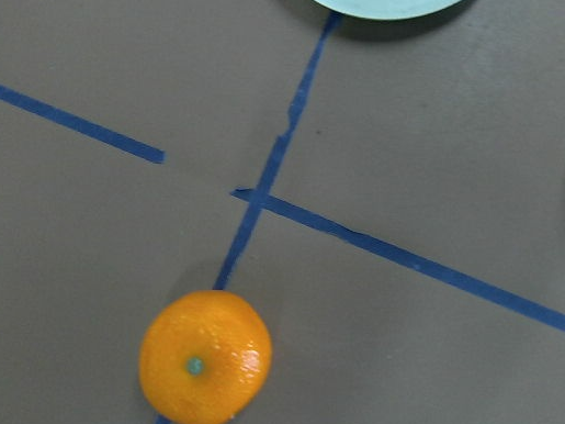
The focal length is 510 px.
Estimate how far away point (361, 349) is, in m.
0.32
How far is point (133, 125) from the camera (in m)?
0.36
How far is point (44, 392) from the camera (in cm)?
33.0
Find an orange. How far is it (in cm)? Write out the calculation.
Pixel: (205, 347)
Edge pixels: (160, 314), (248, 402)
Span in the image = √((248 - 160)² + (402 - 314)²) = 124 px
Physical span ≈ 7.0 cm
Distance from the camera = focal length × physical span / span in the image = 510 × 7.0 / 124 = 28.8 cm
